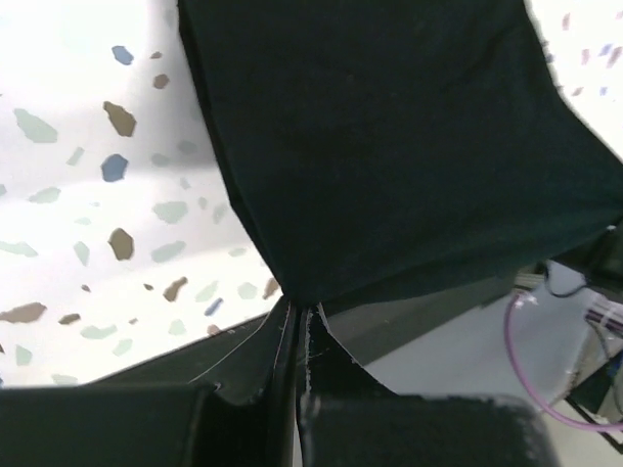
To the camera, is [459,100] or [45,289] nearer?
[45,289]

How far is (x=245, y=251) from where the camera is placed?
0.278 m

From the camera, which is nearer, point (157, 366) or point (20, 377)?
point (20, 377)

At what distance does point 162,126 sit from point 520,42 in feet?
0.842

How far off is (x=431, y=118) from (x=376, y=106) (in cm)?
4.3

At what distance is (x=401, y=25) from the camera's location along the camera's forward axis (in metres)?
0.250

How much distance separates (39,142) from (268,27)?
5.05 inches

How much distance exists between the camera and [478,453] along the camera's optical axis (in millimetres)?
30

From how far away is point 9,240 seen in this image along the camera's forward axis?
20.0 cm

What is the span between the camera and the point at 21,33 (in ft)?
0.562

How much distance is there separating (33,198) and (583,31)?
19.02 inches

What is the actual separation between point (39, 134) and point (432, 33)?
0.774 ft

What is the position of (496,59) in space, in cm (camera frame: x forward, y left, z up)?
(28.1, -13.3, 12.5)

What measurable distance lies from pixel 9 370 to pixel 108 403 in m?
0.255

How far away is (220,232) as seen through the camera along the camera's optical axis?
0.859ft

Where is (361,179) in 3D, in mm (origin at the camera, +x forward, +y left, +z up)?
(246, -31, 33)

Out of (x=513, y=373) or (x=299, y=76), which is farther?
(x=513, y=373)

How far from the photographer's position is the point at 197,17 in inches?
7.88

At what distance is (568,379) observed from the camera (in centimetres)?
88.9

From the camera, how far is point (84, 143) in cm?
20.0

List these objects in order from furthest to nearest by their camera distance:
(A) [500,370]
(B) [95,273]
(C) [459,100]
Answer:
1. (A) [500,370]
2. (C) [459,100]
3. (B) [95,273]

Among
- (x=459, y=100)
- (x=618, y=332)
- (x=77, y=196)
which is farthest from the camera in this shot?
(x=618, y=332)

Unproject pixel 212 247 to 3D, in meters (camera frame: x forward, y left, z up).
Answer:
(0.263, 0.065, -0.009)
